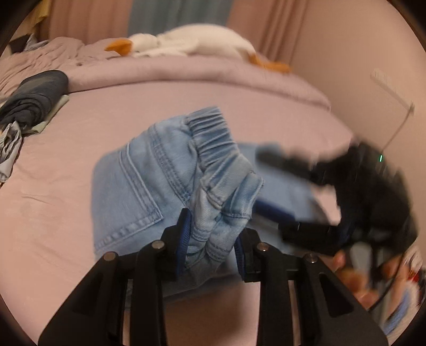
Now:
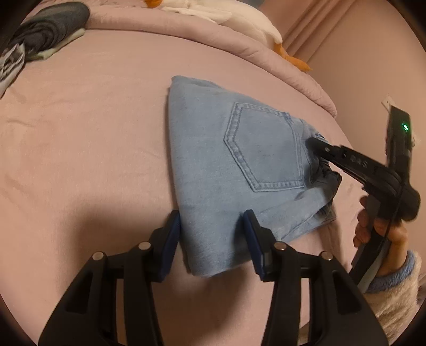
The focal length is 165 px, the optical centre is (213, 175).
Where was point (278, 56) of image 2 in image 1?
[255, 68]
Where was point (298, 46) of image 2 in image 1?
[276, 48]
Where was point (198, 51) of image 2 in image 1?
[174, 92]
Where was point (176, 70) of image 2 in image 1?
[153, 122]
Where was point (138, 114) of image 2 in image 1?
hidden
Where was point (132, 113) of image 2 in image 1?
hidden
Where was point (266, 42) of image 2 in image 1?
[241, 57]
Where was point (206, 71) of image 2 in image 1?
[182, 113]
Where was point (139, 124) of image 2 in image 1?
hidden
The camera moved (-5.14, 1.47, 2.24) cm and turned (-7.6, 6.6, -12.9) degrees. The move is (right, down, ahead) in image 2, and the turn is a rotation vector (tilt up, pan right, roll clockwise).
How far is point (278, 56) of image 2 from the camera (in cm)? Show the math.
Match in image 1: (255, 68)
Lens distortion: too large to triangulate
Depth ≈ 49.3 cm
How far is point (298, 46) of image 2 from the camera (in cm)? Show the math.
Match in image 1: (276, 48)
Lens distortion: too large to triangulate
Depth ≈ 101.5 cm
